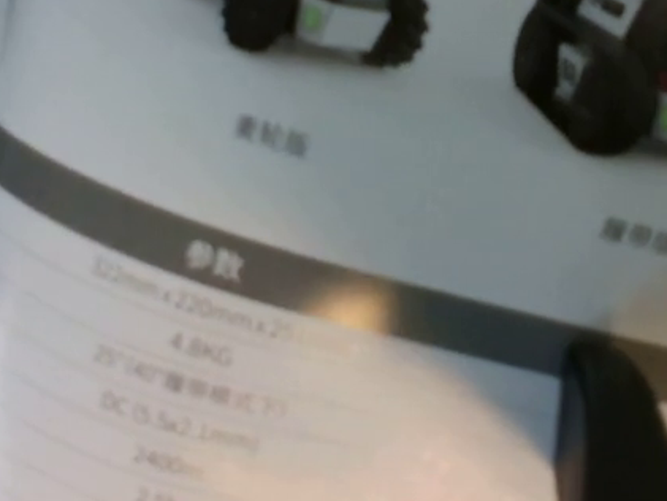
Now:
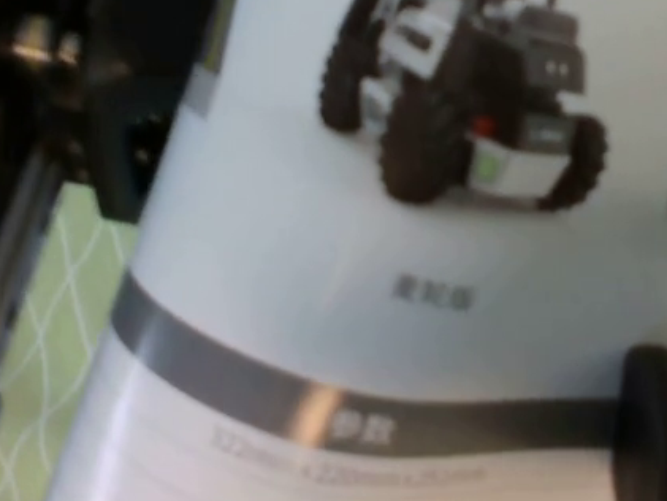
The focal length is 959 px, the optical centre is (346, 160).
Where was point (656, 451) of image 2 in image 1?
on the gripper
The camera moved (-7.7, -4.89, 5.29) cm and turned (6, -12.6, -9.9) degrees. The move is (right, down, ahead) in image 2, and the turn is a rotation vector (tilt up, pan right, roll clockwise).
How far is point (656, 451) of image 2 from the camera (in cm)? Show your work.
Same point in image 1: it moves with the camera, so can't triangulate
Depth ~ 9.1 cm
